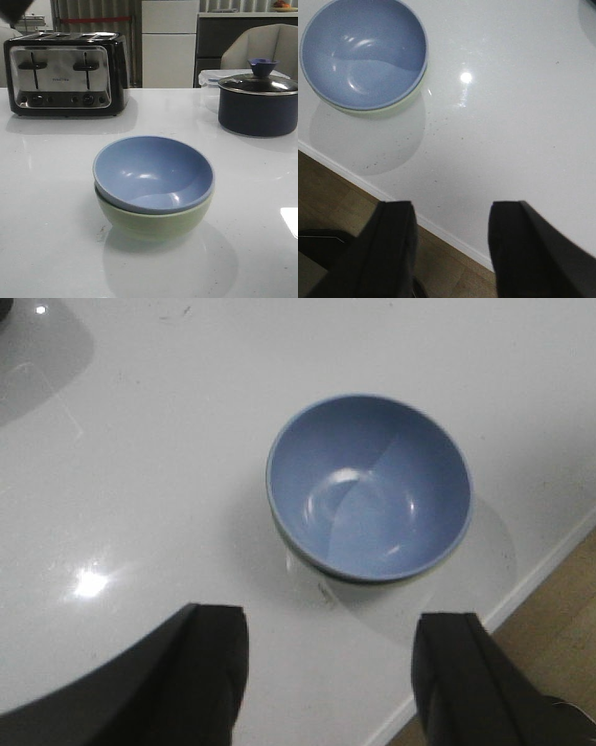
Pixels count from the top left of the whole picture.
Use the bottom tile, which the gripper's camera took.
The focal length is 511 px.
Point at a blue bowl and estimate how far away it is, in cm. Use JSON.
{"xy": [368, 486], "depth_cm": 38.4}
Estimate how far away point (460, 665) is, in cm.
9.4
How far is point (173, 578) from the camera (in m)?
0.38
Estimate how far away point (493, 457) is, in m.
0.41
